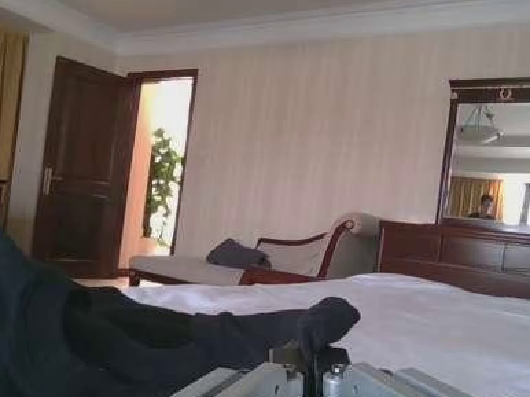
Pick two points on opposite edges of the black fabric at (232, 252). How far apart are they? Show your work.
Actual span ≈ 45.7 cm
Edge pixels: (213, 249), (269, 260)
Apparent span = √((269 − 213)² + (260 − 249)²) = 57 px
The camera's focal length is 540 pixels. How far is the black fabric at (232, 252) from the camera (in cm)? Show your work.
Depth = focal length × actual span ÷ apparent span = 540 × 45.7 ÷ 57 = 432.9 cm
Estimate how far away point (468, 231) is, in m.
3.124
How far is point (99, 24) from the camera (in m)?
5.112
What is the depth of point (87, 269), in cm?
520.6
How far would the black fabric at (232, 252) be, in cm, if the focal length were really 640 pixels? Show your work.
Depth = focal length × actual span ÷ apparent span = 640 × 45.7 ÷ 57 = 513.1 cm
